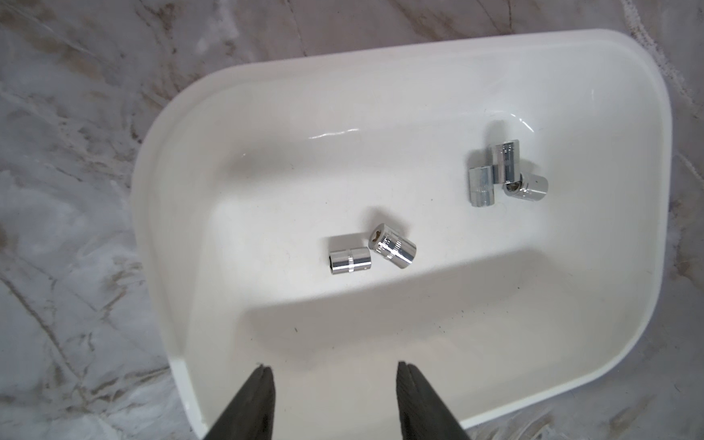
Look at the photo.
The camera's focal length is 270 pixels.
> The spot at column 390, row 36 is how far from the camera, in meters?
About 0.166 m from the camera.
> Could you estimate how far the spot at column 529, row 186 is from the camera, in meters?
Depth: 0.183 m.
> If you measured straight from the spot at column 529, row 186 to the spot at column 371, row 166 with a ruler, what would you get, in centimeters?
I get 10.4 cm.
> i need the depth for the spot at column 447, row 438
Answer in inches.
Roughly 2.4 in from the viewpoint.
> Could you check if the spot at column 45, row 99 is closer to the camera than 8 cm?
no
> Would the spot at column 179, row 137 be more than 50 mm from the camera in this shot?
yes
